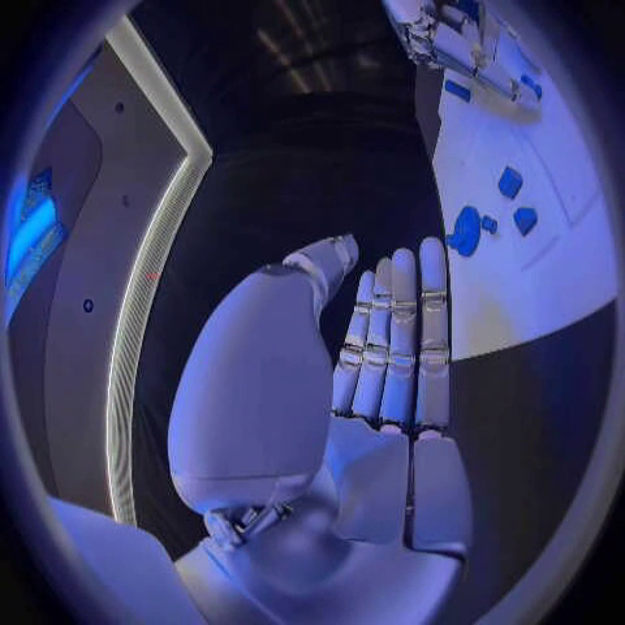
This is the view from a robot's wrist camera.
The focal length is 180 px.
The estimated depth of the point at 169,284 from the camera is 1055 millimeters.
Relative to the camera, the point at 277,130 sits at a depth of 1180 millimeters.
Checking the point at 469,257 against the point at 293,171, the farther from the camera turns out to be the point at 293,171.
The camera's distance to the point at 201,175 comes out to 1414 millimeters.
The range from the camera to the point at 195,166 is 1367 millimeters.
